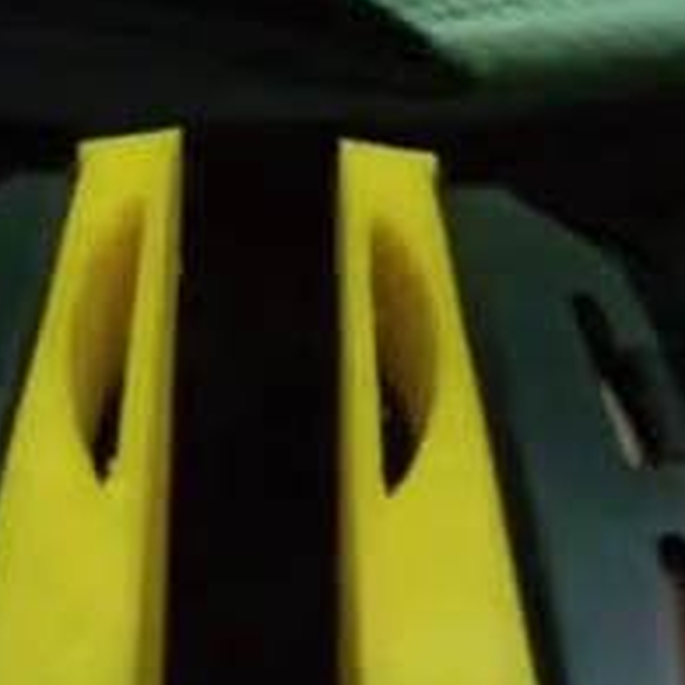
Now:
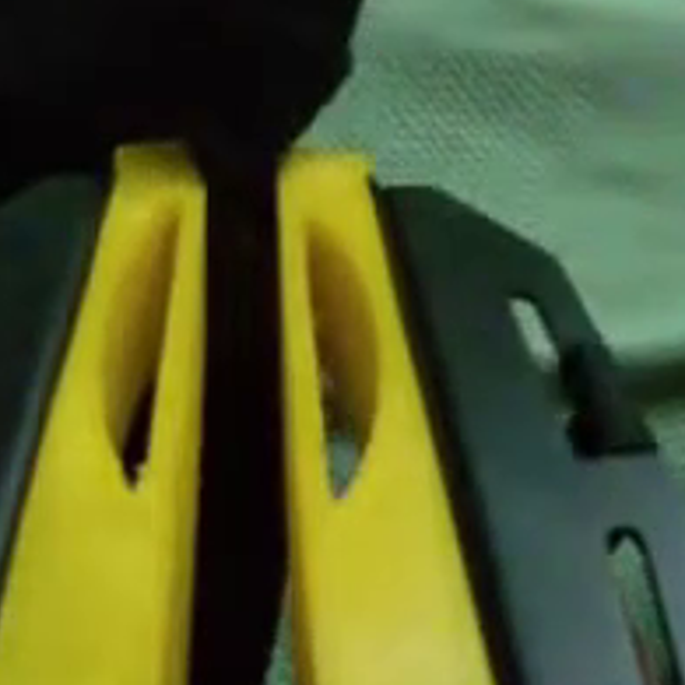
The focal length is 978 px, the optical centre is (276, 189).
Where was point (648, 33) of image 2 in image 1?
out of view
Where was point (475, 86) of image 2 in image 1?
out of view
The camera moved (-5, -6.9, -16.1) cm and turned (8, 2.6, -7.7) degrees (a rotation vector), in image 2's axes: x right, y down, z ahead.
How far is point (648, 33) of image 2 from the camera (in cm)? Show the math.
Match in image 1: out of view, so can't triangulate
Depth by eye ≈ 50.8 cm
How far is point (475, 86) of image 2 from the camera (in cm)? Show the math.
Match in image 1: out of view, so can't triangulate
Depth by eye ≈ 47.1 cm
